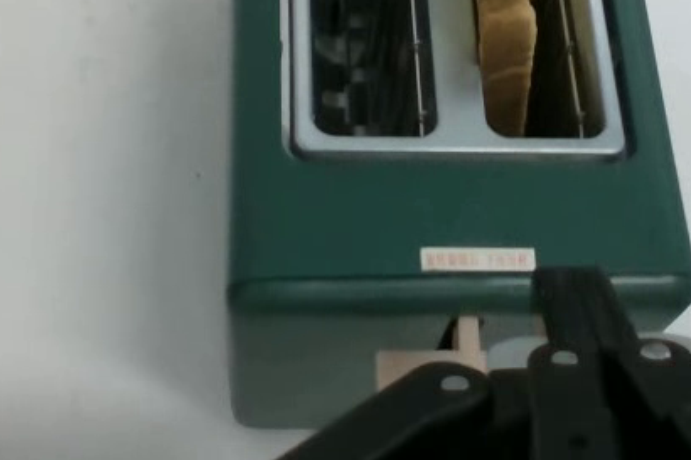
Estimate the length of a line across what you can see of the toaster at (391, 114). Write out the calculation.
True size ≈ 12.1 cm
Edge pixels: (233, 114), (664, 114)
Size in pixels = 664 - 233 = 431 px
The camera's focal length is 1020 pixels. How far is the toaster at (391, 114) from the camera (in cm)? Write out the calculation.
Depth = focal length · true size / size in pixels = 1020 · 12.1 / 431 = 28.6 cm
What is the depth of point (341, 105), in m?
0.377
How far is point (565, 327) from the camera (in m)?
0.167
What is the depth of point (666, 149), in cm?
28.6
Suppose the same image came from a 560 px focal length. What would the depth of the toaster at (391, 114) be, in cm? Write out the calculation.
Depth = focal length · true size / size in pixels = 560 · 12.1 / 431 = 15.7 cm
